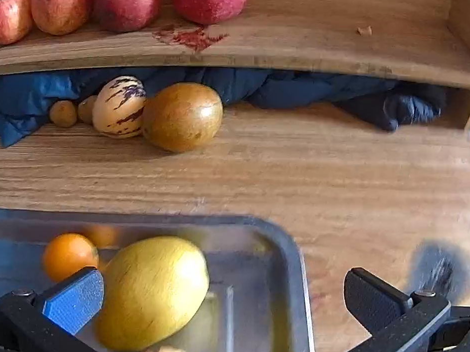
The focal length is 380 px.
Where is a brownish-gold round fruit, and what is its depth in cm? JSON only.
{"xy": [181, 117], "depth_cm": 27.9}
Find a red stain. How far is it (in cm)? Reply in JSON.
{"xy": [198, 40], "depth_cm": 31.1}
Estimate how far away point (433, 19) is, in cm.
34.6
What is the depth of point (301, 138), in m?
0.322
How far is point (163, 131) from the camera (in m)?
0.281
